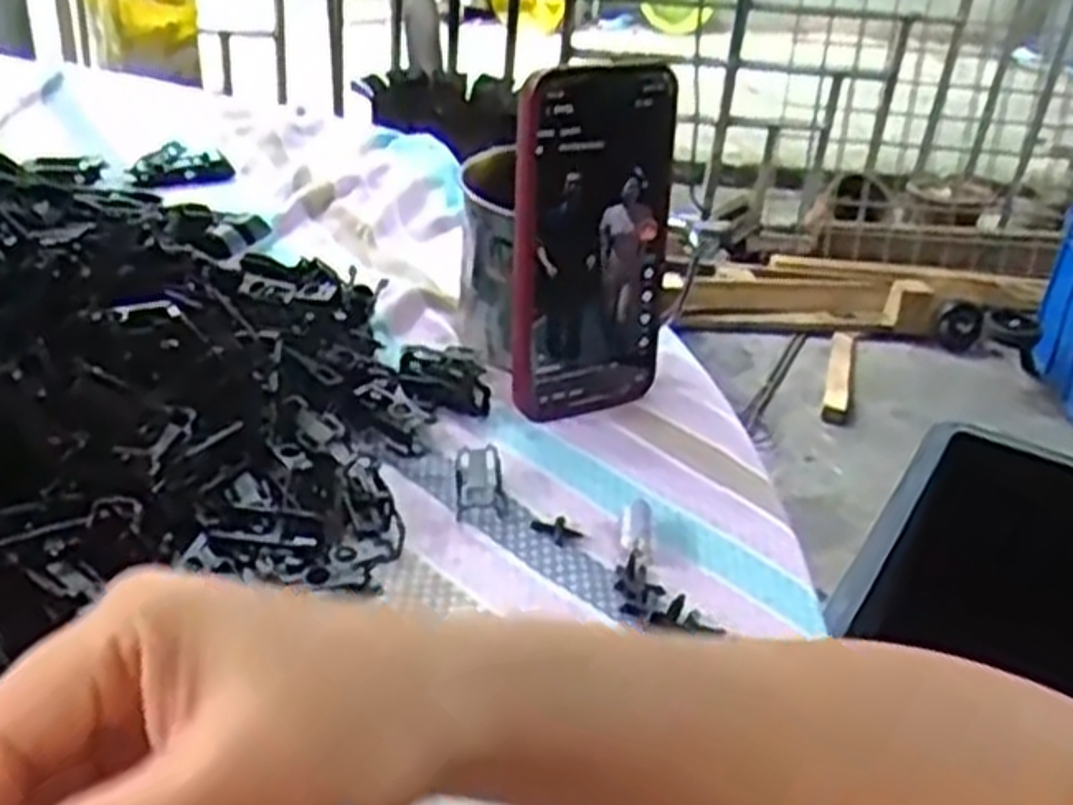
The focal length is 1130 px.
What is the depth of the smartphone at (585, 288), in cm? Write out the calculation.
Opposite edges: (594, 66), (585, 414)
True size across the view ≈ 15.6 cm
Size in pixels = √((594 - 585)² + (414 - 66)²) = 348 px
Depth = focal length × true size / size in pixels = 1130 × 15.6 / 348 = 50.7 cm
